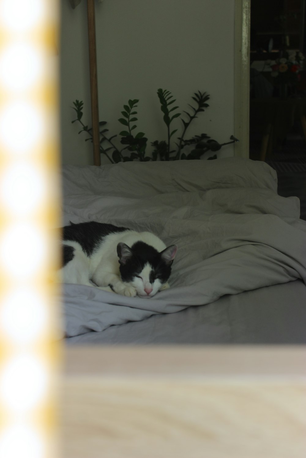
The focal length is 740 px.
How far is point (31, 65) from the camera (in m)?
0.812
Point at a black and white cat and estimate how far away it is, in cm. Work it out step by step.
Pixel: (106, 264)
Edge pixels: (63, 248), (170, 270)
Size in pixels = sqrt((170 - 63)^2 + (270 - 248)^2) = 109 px
Physical size ≈ 22.0 cm
Distance = focal length * physical size / size in pixels = 740 * 22.0 / 109 = 149.4 cm
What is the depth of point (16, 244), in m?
0.808
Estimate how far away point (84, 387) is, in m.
0.745
